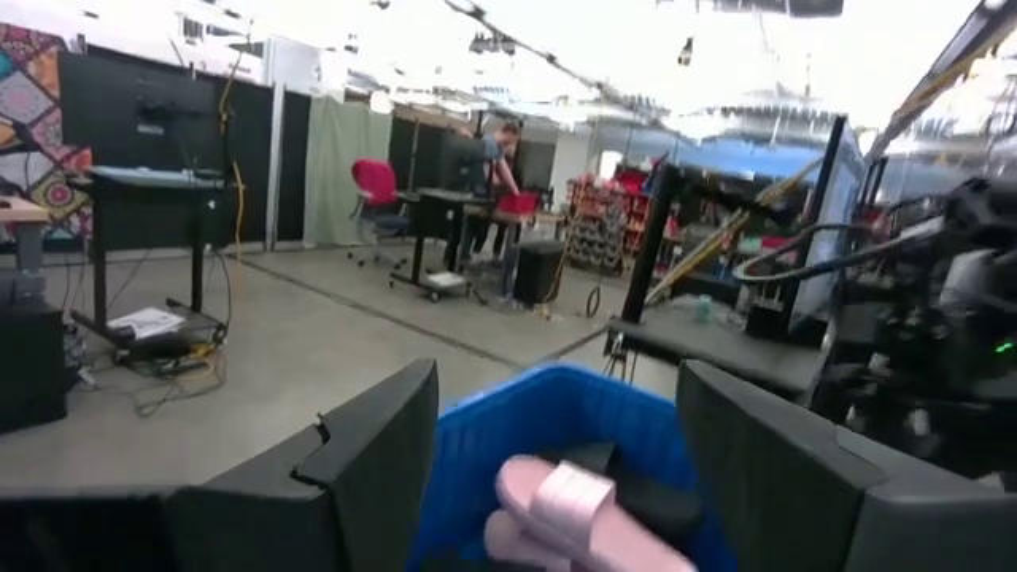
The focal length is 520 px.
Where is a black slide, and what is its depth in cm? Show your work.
Position in the image: (665, 507)
Edge pixels: (575, 446), (695, 528)
Apparent size = sqrt((695 - 575)^2 + (528 - 446)^2) = 145 px
Actual size ≈ 18.0 cm
Distance from the camera = focal length * actual size / apparent size = 520 * 18.0 / 145 = 64.6 cm
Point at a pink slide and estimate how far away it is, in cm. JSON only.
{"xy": [556, 499], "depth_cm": 58.6}
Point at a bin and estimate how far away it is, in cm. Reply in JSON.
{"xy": [560, 407], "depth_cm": 76.8}
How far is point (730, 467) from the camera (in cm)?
8.5
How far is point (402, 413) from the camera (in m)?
0.08
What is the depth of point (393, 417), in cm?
7.6
